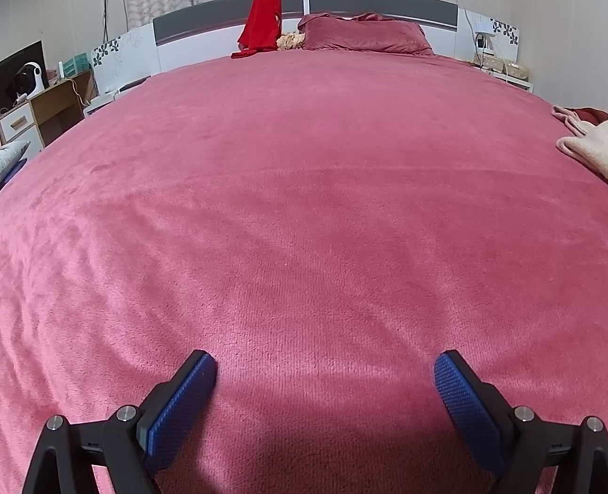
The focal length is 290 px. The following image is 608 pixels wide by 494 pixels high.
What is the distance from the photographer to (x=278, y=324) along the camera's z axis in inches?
4.57

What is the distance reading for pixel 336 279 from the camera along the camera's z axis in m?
0.131

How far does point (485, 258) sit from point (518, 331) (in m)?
0.046

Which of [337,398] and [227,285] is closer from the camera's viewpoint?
[337,398]

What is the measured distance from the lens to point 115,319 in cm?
12.1

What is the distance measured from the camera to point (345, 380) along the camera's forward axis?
0.096 m

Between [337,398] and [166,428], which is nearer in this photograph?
[166,428]

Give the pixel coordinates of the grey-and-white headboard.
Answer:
(378, 3)

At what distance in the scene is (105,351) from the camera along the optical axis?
0.354 ft

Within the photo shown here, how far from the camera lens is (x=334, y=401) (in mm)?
90

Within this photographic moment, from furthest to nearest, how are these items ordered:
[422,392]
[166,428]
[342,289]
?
1. [342,289]
2. [422,392]
3. [166,428]

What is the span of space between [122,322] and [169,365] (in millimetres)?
39

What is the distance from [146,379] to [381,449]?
94mm

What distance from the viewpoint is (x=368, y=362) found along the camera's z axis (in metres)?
0.100

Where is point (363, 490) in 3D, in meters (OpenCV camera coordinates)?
(0.017, 0.075, 0.066)

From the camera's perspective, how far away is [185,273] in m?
0.141

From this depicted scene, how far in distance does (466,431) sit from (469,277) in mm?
81

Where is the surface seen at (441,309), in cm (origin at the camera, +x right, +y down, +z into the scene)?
(6.0, 2.7, 11.5)
